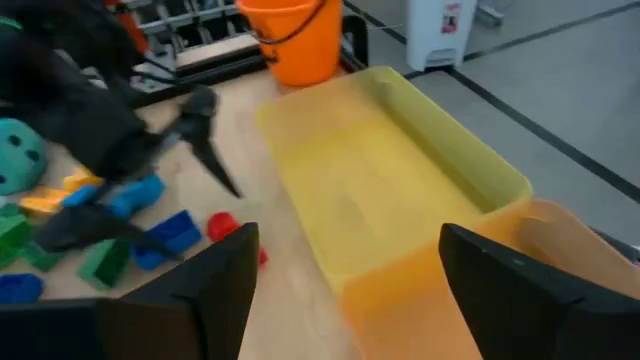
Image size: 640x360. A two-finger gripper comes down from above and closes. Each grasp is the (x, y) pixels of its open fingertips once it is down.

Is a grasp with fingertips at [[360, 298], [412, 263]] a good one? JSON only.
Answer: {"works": false, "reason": "too_narrow"}

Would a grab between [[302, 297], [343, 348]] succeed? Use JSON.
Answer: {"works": false, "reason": "slips"}

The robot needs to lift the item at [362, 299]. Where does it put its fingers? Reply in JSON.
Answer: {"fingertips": [[362, 260], [414, 302]]}

